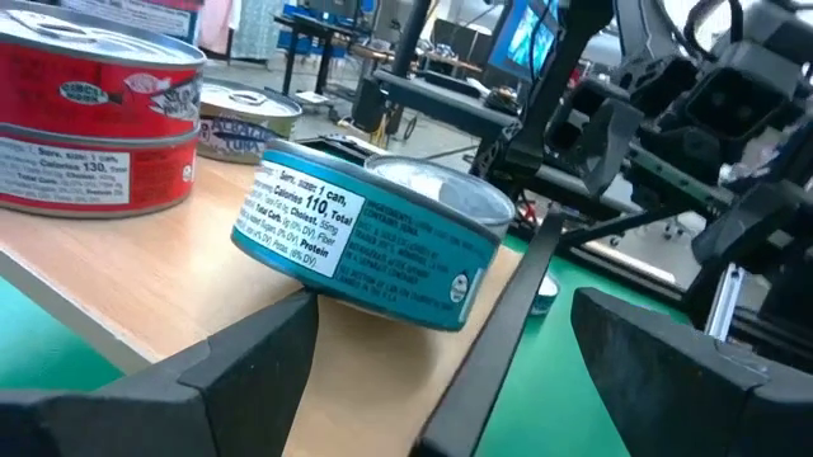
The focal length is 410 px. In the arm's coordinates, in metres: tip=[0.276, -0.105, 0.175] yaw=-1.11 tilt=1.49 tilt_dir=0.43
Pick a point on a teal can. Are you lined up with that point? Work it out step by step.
Teal can: at (382, 235)
Going straight down, the gripper lands at: (396, 406)
Gap right in the picture ~ -0.022 m
Gap up in the picture ~ 0.009 m
Picture right, in the arm's axes = (cos(yaw), sin(yaw)) = (cos(-1.11), sin(-1.11)) = (0.445, -0.896)
Picture up, in the arm's axes = (-sin(yaw), cos(yaw)) = (0.896, 0.445)
Move = gap right * picture right + gap up * picture up = -0.022 * (0.445, -0.896) + 0.009 * (0.896, 0.445) = (-0.002, 0.024) m
New position = tip + move = (0.276, -0.105) + (-0.002, 0.024) = (0.274, -0.081) m
Distance to move = sqrt((-0.002)**2 + 0.024**2) = 0.024 m
Lined up (within 0.02 m)? 0.024 >= 0.02, so no
